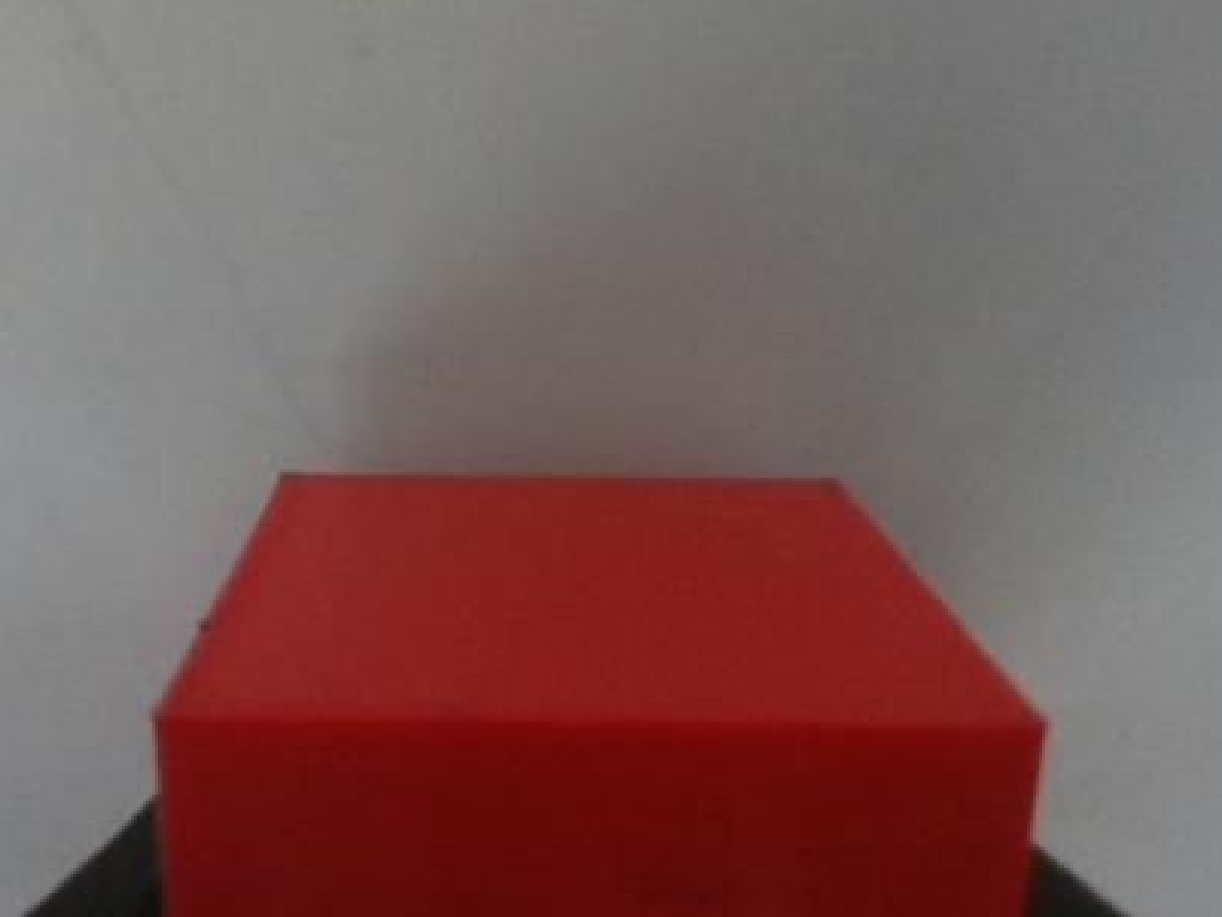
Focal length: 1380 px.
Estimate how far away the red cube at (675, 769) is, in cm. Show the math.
True size ≈ 5.3 cm
Endpoints: (159, 769), (1037, 769)
Size in pixels = 1037 - 159 = 878 px
Depth = focal length · true size / size in pixels = 1380 · 5.3 / 878 = 8.3 cm
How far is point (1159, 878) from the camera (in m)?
0.145
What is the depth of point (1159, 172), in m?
0.126
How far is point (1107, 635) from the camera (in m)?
0.138
